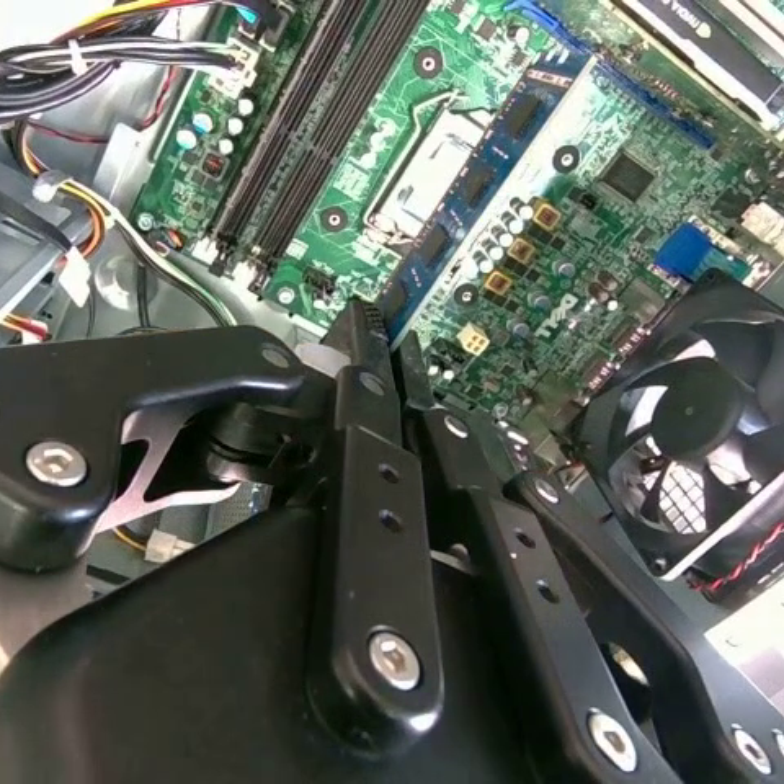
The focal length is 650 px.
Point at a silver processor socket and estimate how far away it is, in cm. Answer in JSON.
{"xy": [435, 157], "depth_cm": 27.8}
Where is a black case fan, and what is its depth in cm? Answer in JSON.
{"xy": [711, 433], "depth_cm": 22.7}
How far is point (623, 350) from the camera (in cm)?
33.0
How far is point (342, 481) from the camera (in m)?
0.090
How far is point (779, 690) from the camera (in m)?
0.300
